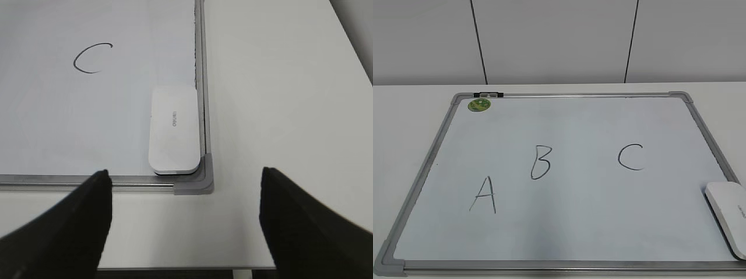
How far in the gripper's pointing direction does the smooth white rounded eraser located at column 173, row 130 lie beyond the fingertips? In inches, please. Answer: Approximately 8.4 inches
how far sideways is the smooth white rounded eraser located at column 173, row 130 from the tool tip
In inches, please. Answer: Left 0.4 inches
